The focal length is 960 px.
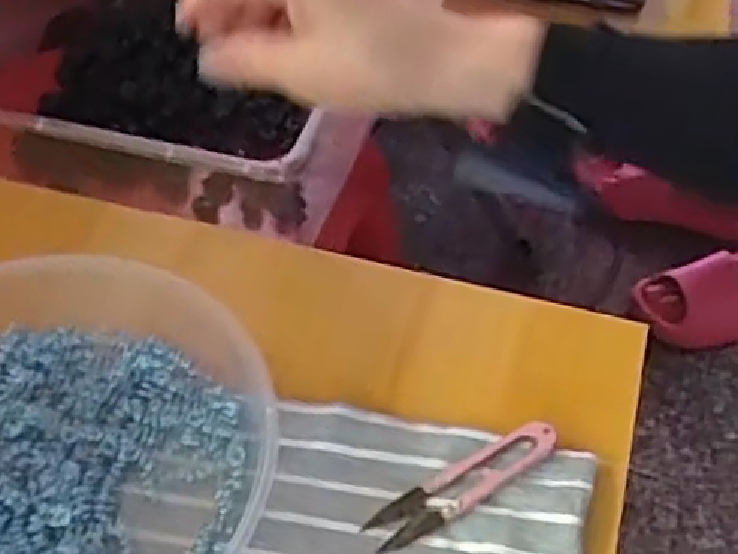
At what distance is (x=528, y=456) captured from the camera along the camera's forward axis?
1.512 ft

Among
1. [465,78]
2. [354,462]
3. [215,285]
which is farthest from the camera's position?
[215,285]

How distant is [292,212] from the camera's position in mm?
698

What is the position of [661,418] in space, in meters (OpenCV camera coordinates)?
(0.350, 0.170, 1.132)

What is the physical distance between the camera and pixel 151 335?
19.67 inches

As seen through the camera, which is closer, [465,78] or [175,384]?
[465,78]

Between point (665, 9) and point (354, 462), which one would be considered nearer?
point (354, 462)

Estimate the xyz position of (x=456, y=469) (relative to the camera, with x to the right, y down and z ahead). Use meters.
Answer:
(0.043, 0.093, 0.462)

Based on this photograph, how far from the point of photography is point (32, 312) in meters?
0.505

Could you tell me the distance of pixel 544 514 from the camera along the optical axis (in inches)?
17.37

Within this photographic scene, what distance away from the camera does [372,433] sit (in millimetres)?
476

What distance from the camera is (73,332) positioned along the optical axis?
50.6 cm

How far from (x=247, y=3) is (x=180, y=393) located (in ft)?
0.625

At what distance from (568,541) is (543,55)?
21.7 centimetres

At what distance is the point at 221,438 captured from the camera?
0.465 meters

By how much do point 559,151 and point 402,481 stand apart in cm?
17.5

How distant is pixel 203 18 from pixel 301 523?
0.781 ft

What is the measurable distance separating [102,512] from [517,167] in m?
0.250

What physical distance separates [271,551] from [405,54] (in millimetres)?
229

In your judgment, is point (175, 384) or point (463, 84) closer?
point (463, 84)

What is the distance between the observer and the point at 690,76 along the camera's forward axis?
1.363 feet

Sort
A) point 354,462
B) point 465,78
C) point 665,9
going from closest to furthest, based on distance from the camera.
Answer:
1. point 465,78
2. point 354,462
3. point 665,9

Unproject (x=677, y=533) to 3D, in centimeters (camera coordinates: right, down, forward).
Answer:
(33.8, 28.0, 103.3)
